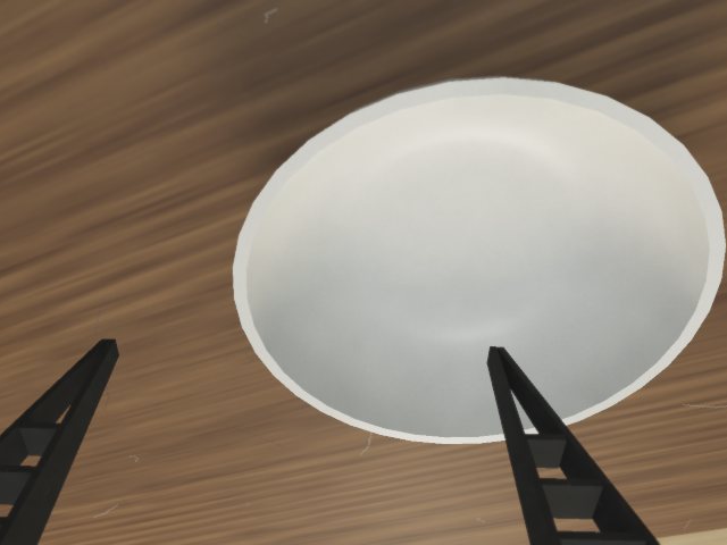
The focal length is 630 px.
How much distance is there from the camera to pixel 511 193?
153mm

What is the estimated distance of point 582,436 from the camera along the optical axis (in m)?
0.220

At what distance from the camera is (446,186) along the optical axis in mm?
152

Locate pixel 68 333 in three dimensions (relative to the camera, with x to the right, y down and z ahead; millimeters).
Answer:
(-92, 19, 193)

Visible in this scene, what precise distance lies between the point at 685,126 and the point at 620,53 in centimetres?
2.5

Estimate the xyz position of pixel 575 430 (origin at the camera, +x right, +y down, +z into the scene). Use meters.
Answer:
(0.072, 0.054, 0.218)

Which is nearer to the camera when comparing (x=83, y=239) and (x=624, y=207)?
(x=624, y=207)

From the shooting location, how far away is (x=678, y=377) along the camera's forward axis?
0.199 m

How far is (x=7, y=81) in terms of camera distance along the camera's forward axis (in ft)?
0.461

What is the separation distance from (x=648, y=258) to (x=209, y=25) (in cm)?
11.2

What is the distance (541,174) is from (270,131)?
0.064 metres

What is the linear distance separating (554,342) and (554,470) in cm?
8.1

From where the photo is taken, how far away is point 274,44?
13.4 cm

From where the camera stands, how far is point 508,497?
0.246 m

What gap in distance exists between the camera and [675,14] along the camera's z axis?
13.0 centimetres
